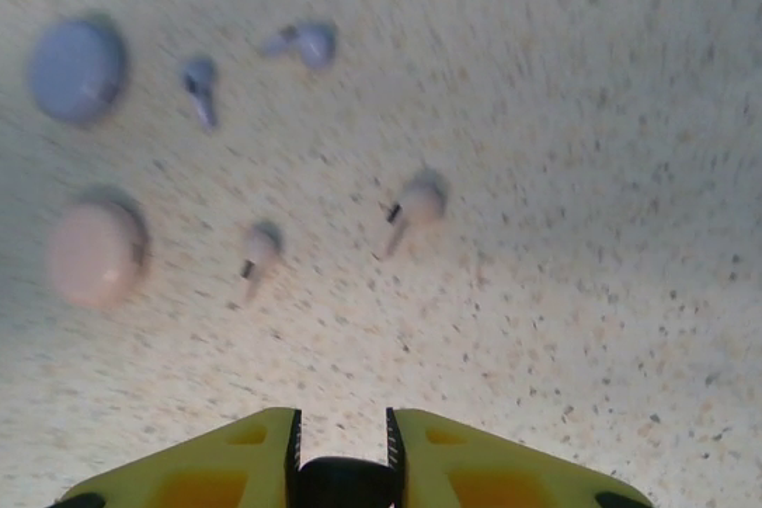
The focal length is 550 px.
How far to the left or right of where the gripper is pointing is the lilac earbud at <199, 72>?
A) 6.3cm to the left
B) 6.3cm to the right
A) 6.3cm to the left

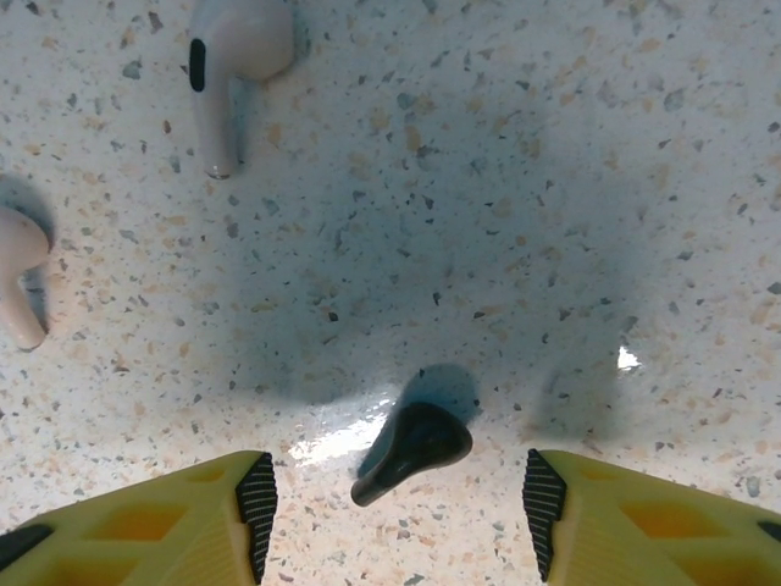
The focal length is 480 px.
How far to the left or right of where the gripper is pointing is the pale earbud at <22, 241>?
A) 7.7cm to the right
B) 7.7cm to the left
B) 7.7cm to the left

